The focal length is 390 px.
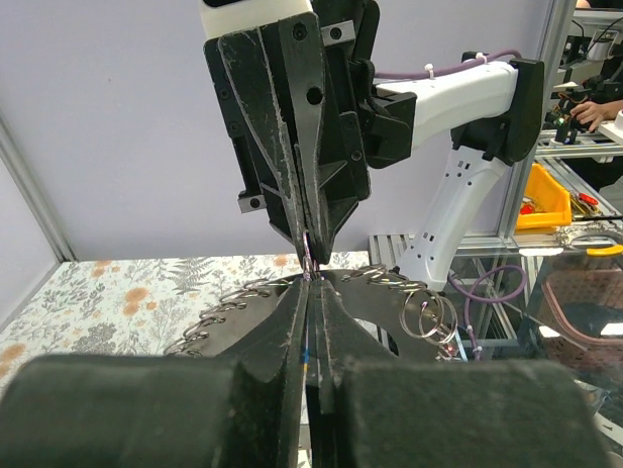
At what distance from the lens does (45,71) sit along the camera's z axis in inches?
28.36

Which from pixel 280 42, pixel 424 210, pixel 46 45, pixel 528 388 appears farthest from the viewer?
pixel 424 210

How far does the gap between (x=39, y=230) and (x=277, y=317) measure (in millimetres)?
998

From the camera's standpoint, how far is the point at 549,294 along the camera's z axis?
0.786m

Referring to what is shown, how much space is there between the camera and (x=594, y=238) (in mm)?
834

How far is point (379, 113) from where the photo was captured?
1.023ft

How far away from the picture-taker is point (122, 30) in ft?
2.225

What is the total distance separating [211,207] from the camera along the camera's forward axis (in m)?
0.872

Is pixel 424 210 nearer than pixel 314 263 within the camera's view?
No

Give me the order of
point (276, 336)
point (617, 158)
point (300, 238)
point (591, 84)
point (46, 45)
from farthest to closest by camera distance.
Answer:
1. point (617, 158)
2. point (591, 84)
3. point (46, 45)
4. point (300, 238)
5. point (276, 336)

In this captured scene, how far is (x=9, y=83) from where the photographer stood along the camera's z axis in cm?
73.5

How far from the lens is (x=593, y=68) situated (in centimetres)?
83.1

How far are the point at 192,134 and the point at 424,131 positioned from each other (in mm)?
538

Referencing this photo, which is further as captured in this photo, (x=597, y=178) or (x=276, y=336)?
(x=597, y=178)

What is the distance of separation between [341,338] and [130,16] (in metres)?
0.764

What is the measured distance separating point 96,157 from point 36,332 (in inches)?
14.14

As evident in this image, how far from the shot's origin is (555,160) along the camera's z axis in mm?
1145

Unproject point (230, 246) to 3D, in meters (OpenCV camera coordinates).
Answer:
(-0.190, 0.029, 0.930)

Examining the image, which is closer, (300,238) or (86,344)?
(300,238)

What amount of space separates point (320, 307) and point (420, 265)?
45.3cm

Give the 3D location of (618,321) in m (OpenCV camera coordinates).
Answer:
(0.570, 0.163, 0.710)

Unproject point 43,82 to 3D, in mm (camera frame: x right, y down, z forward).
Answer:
(-498, -282, 732)

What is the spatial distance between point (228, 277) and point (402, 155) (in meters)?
0.565
